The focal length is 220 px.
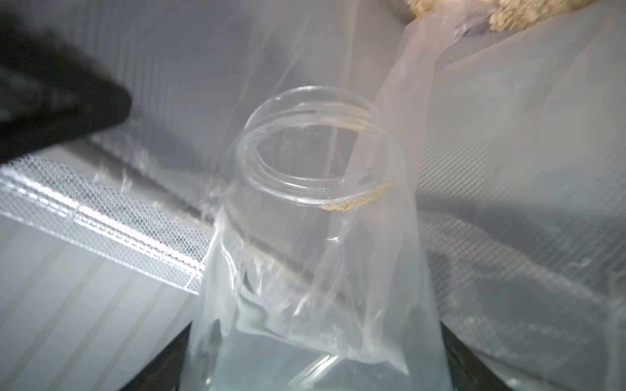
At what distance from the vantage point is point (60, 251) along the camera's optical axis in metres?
0.361

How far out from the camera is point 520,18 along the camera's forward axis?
8.09 inches

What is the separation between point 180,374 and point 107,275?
47.2 centimetres

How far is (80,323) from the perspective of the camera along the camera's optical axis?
0.381m

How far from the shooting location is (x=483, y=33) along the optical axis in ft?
0.764

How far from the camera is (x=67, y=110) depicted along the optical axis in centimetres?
6.2

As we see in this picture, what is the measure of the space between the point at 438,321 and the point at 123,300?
538mm

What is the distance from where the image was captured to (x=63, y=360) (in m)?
0.376

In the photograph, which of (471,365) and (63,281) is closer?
(471,365)

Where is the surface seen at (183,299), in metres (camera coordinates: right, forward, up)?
(-0.272, 0.458, -0.205)

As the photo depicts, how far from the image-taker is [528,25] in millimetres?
207

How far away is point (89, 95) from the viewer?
63mm

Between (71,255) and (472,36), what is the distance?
2.125 feet

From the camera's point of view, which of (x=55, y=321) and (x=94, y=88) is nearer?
(x=94, y=88)

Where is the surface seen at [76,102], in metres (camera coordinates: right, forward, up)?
(-0.067, 0.062, 0.025)

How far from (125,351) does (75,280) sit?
0.515 ft
